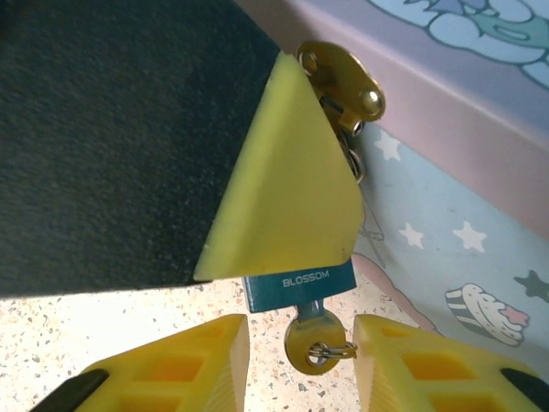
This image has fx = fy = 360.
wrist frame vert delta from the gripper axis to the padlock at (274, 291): Up: 0.9 inches.
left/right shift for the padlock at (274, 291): Left: 0.2 inches.
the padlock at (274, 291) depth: 2.9 inches.
